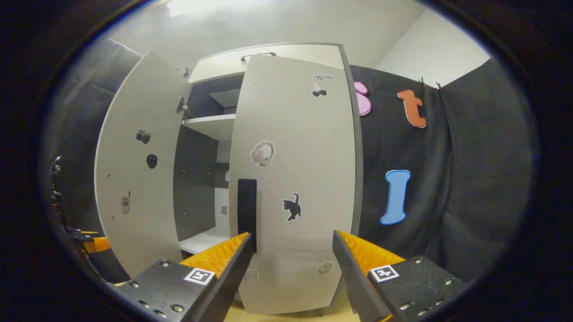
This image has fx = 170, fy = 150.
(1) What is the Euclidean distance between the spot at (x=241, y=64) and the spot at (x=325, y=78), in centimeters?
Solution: 26.1
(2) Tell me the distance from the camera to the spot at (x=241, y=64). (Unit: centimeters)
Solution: 40.4
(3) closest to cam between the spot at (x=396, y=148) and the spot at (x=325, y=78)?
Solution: spot at (x=325, y=78)
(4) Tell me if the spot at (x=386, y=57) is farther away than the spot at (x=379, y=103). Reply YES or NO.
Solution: YES
